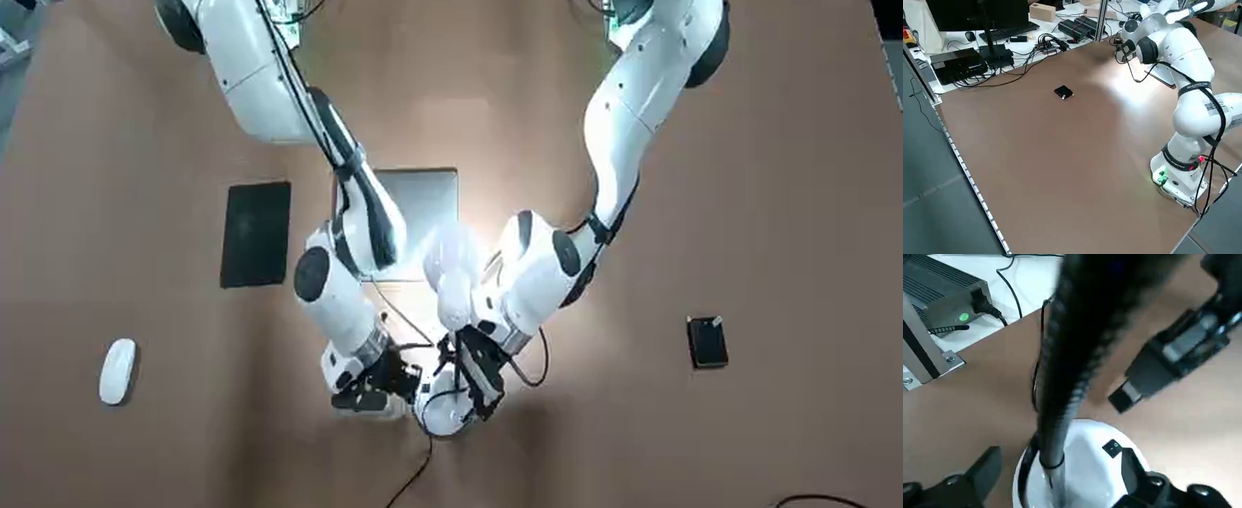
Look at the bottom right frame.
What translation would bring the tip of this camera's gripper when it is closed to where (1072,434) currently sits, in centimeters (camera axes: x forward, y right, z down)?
(7.9, 0.7, 0.8)

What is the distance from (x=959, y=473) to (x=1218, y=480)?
276 millimetres

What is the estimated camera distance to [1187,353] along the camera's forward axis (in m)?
0.155

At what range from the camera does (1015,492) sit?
197 mm

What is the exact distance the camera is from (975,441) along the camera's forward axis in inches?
9.34

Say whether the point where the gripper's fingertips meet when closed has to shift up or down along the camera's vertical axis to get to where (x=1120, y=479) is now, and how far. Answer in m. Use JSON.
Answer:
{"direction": "down", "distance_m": 0.044}

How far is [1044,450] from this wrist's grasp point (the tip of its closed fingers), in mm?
75

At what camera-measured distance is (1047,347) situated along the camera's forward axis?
0.048 meters

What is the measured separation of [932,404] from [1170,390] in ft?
1.083

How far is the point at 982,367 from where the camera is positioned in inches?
12.30

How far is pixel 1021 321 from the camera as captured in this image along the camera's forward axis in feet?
1.294

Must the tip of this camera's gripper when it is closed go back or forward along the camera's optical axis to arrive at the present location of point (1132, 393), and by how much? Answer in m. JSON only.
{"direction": "forward", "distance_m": 0.050}

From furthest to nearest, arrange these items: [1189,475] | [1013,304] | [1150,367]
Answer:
[1013,304], [1189,475], [1150,367]

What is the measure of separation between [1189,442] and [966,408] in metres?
0.283

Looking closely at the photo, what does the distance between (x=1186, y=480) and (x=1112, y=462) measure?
0.084 m

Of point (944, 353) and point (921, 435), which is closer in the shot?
point (921, 435)

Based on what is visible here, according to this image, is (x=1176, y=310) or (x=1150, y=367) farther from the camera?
(x=1176, y=310)

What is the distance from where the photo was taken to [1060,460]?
9.8 centimetres

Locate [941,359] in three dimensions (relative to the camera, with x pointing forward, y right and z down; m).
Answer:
(0.277, -0.178, -0.034)

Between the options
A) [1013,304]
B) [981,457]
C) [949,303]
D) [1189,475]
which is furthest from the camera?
[1013,304]

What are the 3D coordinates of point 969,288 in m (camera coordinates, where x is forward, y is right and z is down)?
(0.375, -0.191, -0.176)

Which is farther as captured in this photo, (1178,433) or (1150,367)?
(1178,433)

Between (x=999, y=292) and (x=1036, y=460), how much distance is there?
409 millimetres

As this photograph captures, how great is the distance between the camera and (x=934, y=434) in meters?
0.241

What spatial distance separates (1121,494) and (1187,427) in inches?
5.14

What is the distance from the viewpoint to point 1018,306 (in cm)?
43.2

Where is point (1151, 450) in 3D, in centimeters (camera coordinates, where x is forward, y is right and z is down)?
(23.9, 9.1, 7.9)
